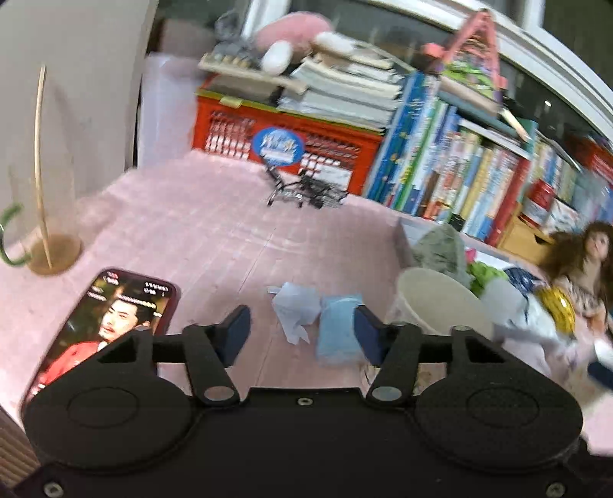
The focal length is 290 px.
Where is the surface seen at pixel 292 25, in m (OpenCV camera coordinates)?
(-0.023, -0.410, 0.432)

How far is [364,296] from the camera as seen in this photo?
0.301 m

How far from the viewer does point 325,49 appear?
0.459 m

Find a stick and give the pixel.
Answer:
(46,245)

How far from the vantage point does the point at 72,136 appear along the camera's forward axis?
0.248 metres

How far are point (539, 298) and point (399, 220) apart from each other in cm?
26.1

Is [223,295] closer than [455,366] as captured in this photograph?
No

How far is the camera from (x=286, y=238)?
0.364 metres

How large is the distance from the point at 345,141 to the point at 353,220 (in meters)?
0.163

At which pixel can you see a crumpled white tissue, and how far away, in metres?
(294, 310), 0.255 metres

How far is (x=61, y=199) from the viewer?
262 millimetres

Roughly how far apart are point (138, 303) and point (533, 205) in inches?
30.01

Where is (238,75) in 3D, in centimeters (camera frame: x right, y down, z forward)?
(-12.1, -30.2, 44.9)

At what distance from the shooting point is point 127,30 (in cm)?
24.7

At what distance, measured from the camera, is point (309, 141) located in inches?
21.10

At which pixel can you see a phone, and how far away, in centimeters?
(109, 321), 17.1 centimeters

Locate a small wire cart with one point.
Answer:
[306,189]

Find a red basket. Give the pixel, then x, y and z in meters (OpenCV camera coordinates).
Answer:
(283, 141), at (-0.043, -0.198, 0.543)

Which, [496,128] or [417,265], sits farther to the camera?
[496,128]

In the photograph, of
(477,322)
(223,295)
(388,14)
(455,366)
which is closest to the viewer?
(455,366)

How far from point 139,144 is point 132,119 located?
54mm

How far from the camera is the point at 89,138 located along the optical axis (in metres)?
0.280
